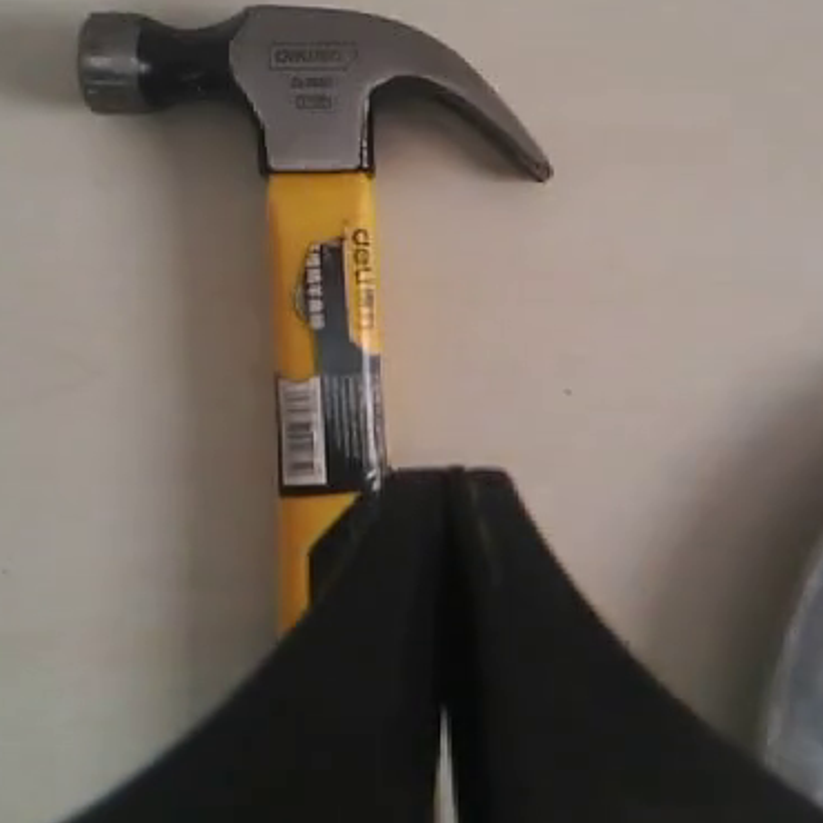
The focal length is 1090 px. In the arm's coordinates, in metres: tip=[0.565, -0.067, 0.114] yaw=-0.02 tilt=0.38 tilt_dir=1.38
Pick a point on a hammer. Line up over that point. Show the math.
Hammer: pixel (310, 67)
Going straight down, the gripper lands at: (405, 400)
Offset right in the picture: about -0.023 m
Offset up in the picture: about 0.078 m
Picture right, in the arm's axes = (cos(yaw), sin(yaw)) = (cos(-0.02), sin(-0.02)) = (1.000, -0.020)
Picture up, in the arm's axes = (-sin(yaw), cos(yaw)) = (0.020, 1.000)
Move = offset right * picture right + offset up * picture up = -0.023 * (1.000, -0.020) + 0.078 * (0.020, 1.000) = (-0.021, 0.078) m
Goal = tip + move = (0.565, -0.067) + (-0.021, 0.078) = (0.544, 0.011) m
Distance to move = sqrt((-0.021)^2 + 0.078^2) = 0.081 m
Already lined up (within 0.02 m)? 0.081 >= 0.02, so no
